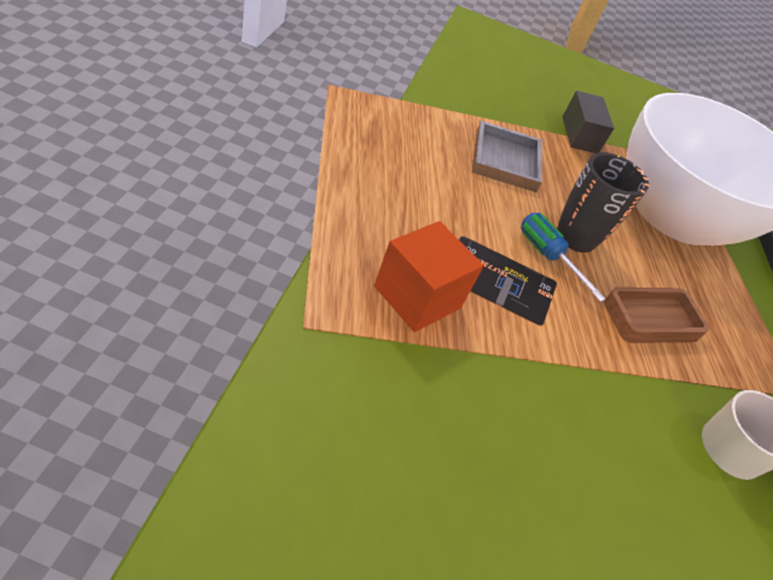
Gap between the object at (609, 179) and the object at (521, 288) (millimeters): 46 mm
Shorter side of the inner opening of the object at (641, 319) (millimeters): 36 mm
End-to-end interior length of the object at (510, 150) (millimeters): 62 mm
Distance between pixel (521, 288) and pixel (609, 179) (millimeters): 127 mm
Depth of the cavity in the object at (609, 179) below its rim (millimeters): 69 mm
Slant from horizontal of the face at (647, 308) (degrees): 0°
